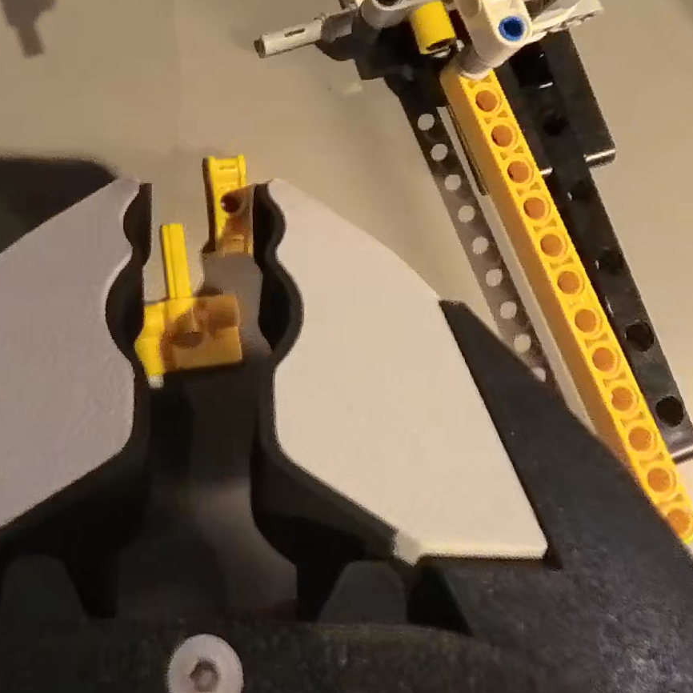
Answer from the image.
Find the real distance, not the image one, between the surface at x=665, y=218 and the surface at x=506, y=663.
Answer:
14.2 centimetres
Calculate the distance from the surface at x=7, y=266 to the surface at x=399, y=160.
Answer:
9.8 centimetres
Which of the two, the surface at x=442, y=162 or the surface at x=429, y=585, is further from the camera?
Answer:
The surface at x=442, y=162
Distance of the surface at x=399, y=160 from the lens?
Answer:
15.6 centimetres
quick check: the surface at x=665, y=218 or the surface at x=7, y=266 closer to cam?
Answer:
The surface at x=7, y=266
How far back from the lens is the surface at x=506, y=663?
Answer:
6.1 centimetres
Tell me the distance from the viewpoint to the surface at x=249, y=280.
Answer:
14.7 centimetres
